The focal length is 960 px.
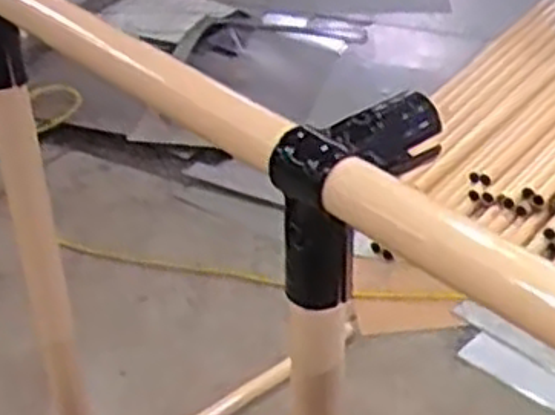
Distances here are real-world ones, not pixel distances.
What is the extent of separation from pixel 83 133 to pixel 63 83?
115 millimetres

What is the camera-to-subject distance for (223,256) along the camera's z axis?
1.815 metres

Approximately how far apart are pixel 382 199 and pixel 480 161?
1.587m

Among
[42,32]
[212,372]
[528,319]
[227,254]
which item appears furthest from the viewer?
[227,254]

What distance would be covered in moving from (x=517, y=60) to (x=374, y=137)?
185.5 centimetres

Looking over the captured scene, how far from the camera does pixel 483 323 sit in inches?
61.34

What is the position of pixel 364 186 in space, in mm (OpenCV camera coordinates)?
(37, -9, 407)

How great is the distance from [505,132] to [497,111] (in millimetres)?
74

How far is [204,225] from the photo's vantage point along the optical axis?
1.848 metres

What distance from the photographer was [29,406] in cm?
143.2

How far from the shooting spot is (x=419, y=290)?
63.16 inches

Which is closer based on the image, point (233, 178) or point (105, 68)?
point (105, 68)

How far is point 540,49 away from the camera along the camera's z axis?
221.6cm

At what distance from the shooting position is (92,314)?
5.207 ft

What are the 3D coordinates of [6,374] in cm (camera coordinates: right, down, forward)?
(-40.4, 25.2, 146.8)

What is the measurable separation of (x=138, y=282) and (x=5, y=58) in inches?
41.24

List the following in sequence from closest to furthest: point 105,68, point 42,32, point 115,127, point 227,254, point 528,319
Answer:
point 528,319 < point 105,68 < point 42,32 < point 227,254 < point 115,127

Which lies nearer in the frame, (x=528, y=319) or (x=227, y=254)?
(x=528, y=319)

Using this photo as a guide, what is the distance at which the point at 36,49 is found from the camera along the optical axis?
203.0 cm

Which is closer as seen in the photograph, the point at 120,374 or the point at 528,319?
the point at 528,319

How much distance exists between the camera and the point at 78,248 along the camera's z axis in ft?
5.712

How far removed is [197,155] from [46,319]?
1176 mm

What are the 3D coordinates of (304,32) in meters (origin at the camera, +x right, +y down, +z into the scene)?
(0.065, -0.408, 2.299)
